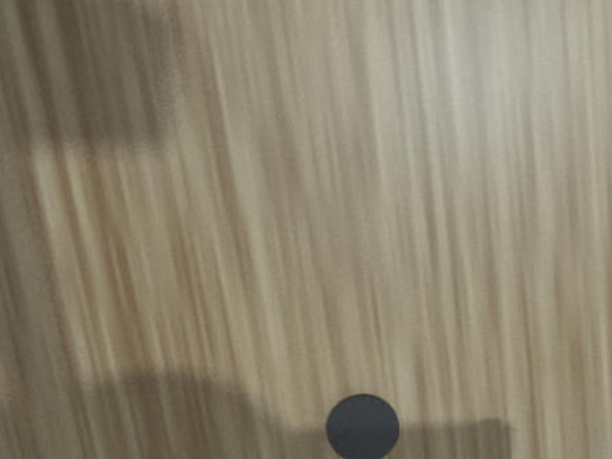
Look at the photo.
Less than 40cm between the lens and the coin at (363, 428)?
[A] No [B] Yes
B
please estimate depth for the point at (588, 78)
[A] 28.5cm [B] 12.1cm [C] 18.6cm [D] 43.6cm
C
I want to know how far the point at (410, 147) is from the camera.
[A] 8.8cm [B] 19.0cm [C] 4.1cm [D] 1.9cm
B
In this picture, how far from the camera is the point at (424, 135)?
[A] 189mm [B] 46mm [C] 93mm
A
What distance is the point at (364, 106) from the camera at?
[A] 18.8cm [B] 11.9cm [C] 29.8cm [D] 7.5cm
A
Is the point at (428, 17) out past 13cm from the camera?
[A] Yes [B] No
A
